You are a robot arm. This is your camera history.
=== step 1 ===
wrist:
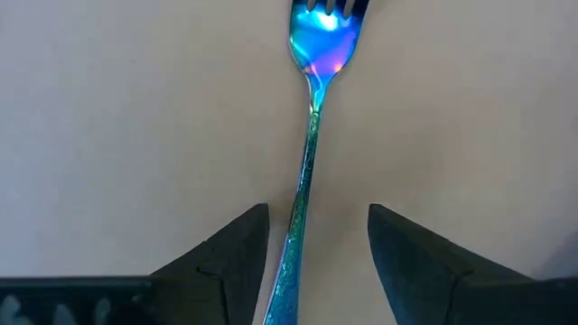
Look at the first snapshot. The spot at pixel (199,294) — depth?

It's about 48 millimeters away.

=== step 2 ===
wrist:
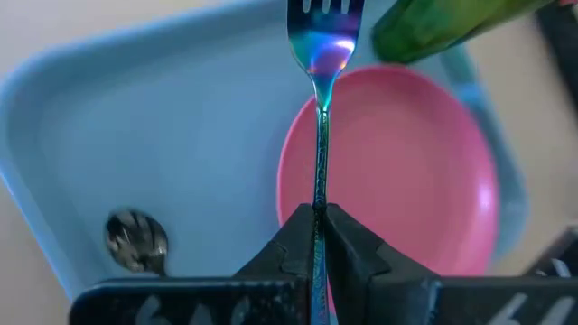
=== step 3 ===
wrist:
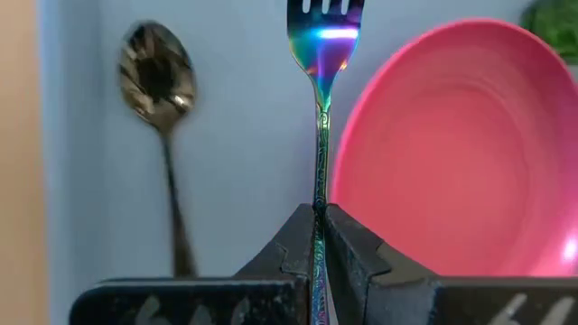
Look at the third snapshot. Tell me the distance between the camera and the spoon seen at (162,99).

I'd estimate 165 millimeters.

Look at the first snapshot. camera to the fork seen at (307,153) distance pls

Looks like 90 millimeters.

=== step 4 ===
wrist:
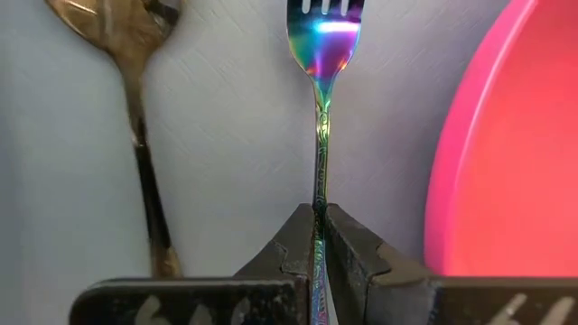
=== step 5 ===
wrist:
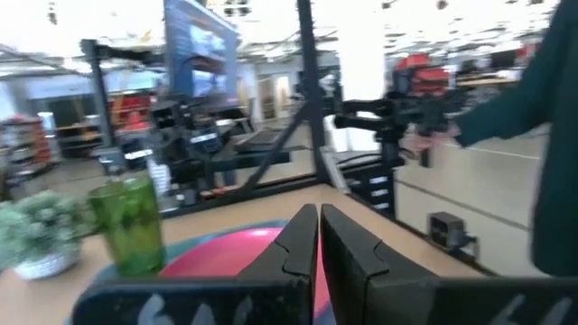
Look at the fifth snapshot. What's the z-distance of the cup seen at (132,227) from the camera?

About 412 millimeters from the camera.

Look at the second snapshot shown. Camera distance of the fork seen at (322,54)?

The fork seen at (322,54) sits about 94 millimeters away.

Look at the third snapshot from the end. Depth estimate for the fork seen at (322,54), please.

Approximately 93 millimeters.

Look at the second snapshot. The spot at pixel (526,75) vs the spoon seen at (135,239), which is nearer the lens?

The spoon seen at (135,239), it seems.

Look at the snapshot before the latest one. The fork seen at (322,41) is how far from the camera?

About 90 millimeters from the camera.

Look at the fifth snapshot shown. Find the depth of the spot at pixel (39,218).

Estimated at 480 millimeters.

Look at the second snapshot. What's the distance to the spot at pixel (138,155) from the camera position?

That's 240 millimeters.

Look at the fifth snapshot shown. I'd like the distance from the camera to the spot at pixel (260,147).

Roughly 1042 millimeters.

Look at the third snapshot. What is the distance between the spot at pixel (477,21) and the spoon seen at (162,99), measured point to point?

Around 211 millimeters, point to point.

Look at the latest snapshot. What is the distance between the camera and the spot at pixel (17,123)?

3743 millimeters from the camera.

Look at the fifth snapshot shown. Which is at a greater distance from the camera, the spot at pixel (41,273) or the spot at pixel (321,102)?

The spot at pixel (321,102) sits farther back.

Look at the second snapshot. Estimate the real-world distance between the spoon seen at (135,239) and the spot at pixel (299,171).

About 146 millimeters apart.

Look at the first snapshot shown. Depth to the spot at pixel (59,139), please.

It's about 77 millimeters away.

